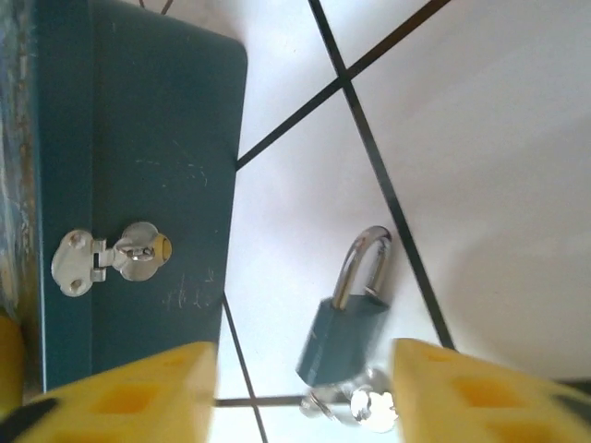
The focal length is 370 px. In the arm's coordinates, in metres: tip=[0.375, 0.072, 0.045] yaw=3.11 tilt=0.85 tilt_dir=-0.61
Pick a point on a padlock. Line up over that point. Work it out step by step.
Padlock: pixel (343, 325)
Spot straight below the gripper: (360, 334)
Error right in the picture: about -0.004 m
Error up in the picture: about 0.003 m
Picture right, in the arm's axes = (cos(yaw), sin(yaw)) = (cos(3.11), sin(3.11)) = (-1.000, 0.032)
Picture up, in the arm's axes = (-sin(yaw), cos(yaw)) = (-0.032, -1.000)
Move = error right * picture right + error up * picture up = -0.004 * (-1.000, 0.032) + 0.003 * (-0.032, -1.000) = (0.004, -0.003) m
Goal = tip + move = (0.375, 0.072) + (0.004, -0.003) = (0.379, 0.069) m
Length of the move = sqrt(0.004^2 + (-0.003)^2) = 0.005 m
Lined up to begin with (within 0.02 m)? 0.005 < 0.02, so yes
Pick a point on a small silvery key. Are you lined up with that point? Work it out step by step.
Small silvery key: pixel (368, 406)
Spot straight below the gripper: (360, 334)
Error right in the picture: about -0.004 m
Error up in the picture: about -0.027 m
Picture right, in the arm's axes = (cos(yaw), sin(yaw)) = (cos(3.11), sin(3.11)) = (-1.000, 0.032)
Picture up, in the arm's axes = (-sin(yaw), cos(yaw)) = (-0.032, -1.000)
Move = error right * picture right + error up * picture up = -0.004 * (-1.000, 0.032) + (-0.027) * (-0.032, -1.000) = (0.005, 0.027) m
Goal = tip + move = (0.375, 0.072) + (0.005, 0.027) = (0.380, 0.099) m
Length of the move = sqrt(0.005^2 + 0.027^2) = 0.027 m
Lined up (within 0.02 m)? 0.027 >= 0.02, so no
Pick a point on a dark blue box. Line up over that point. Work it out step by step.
Dark blue box: pixel (139, 138)
Spot straight below the gripper: (360, 334)
Error right in the picture: about -0.065 m
Error up in the picture: about 0.065 m
Picture right, in the arm's axes = (cos(yaw), sin(yaw)) = (cos(3.11), sin(3.11)) = (-1.000, 0.032)
Picture up, in the arm's axes = (-sin(yaw), cos(yaw)) = (-0.032, -1.000)
Move = error right * picture right + error up * picture up = -0.065 * (-1.000, 0.032) + 0.065 * (-0.032, -1.000) = (0.063, -0.067) m
Goal = tip + move = (0.375, 0.072) + (0.063, -0.067) = (0.438, 0.005) m
Length of the move = sqrt(0.063^2 + (-0.067)^2) = 0.092 m
Lined up to begin with (within 0.02 m)? 0.092 >= 0.02, so no
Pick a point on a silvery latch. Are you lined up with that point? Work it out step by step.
Silvery latch: pixel (109, 259)
Spot straight below the gripper: (360, 334)
Error right in the picture: about -0.073 m
Error up in the picture: about 0.023 m
Picture right, in the arm's axes = (cos(yaw), sin(yaw)) = (cos(3.11), sin(3.11)) = (-1.000, 0.032)
Picture up, in the arm's axes = (-sin(yaw), cos(yaw)) = (-0.032, -1.000)
Move = error right * picture right + error up * picture up = -0.073 * (-1.000, 0.032) + 0.023 * (-0.032, -1.000) = (0.072, -0.025) m
Goal = tip + move = (0.375, 0.072) + (0.072, -0.025) = (0.447, 0.047) m
Length of the move = sqrt(0.072^2 + (-0.025)^2) = 0.076 m
Lined up (within 0.02 m)? 0.076 >= 0.02, so no
